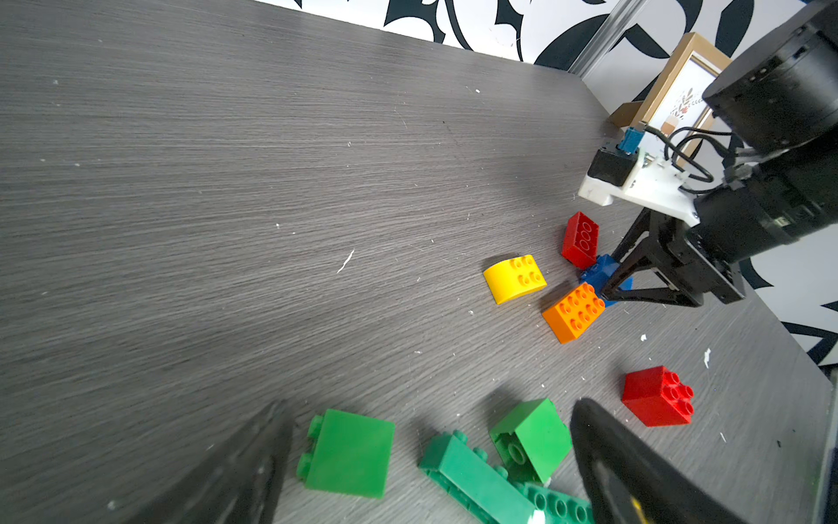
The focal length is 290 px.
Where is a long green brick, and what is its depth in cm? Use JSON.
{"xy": [472, 476], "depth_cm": 16.5}
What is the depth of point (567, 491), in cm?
21.5
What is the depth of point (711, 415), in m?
0.32
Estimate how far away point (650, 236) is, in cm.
25.4
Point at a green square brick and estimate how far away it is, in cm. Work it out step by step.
Position in the image: (349, 453)
Opposite edges: (309, 447), (389, 461)
Span in pixels = sqrt((389 - 309)^2 + (461 - 447)^2) = 81 px
True span: about 4.1 cm
Depth = focal length * true span / span in pixels = 290 * 4.1 / 81 = 14.7 cm
